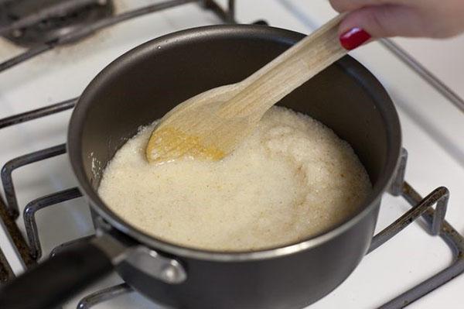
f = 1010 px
The range from the camera to the wooden spoon at (240,102) is 0.59 m.
